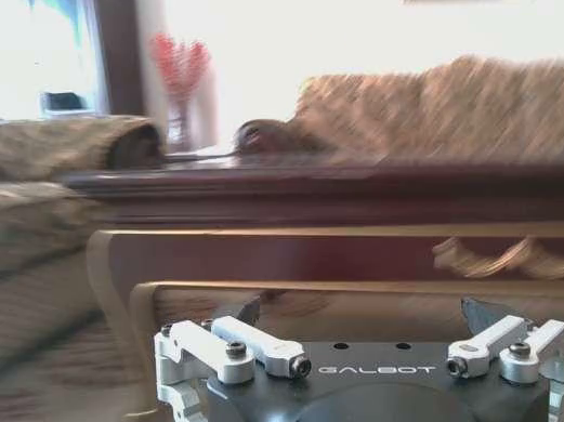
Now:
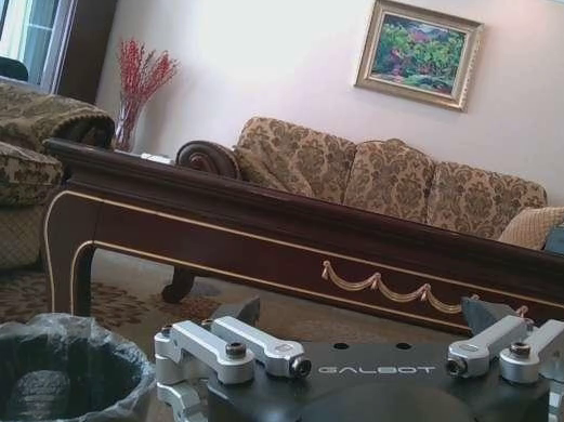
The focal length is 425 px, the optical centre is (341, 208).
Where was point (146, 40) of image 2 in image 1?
[172, 30]
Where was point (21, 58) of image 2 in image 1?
[70, 88]
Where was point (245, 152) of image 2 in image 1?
[301, 119]
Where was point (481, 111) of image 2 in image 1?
out of view
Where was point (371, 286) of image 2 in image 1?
[507, 265]
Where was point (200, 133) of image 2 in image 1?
[254, 111]
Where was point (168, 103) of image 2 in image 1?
[213, 89]
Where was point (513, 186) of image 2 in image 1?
out of view
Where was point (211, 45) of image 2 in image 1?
[238, 15]
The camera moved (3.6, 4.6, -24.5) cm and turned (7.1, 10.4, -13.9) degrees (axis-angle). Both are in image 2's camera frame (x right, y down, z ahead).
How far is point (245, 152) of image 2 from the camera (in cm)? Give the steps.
Match in image 1: (301, 119)
Lens distortion: small
Without the rotation = (301, 119) rotated by (-7.1, -10.4, 13.9) degrees = (240, 154)
Parallax in x = 240 - 245 = -5 px, too small to triangulate
Estimated depth ≈ 226.1 cm
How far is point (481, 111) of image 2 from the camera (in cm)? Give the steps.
Match in image 1: out of view, so can't triangulate
Estimated depth ≈ 305.7 cm
